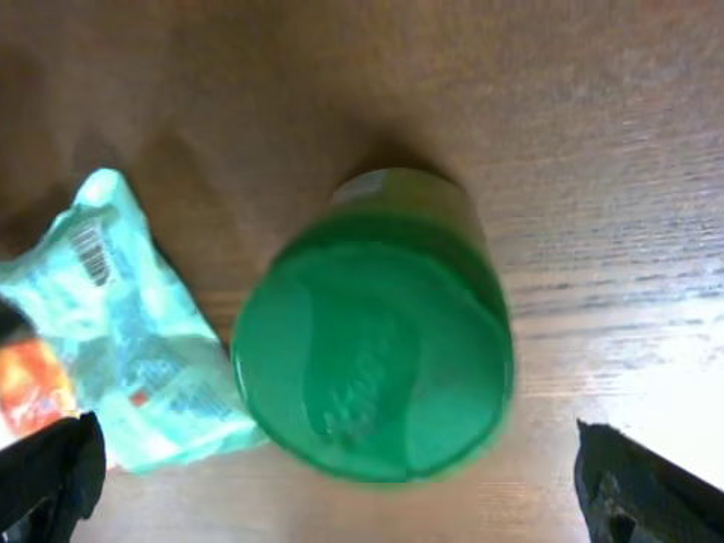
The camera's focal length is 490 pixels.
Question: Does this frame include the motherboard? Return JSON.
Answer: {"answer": false}

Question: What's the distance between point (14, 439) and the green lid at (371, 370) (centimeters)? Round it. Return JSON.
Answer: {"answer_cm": 22}

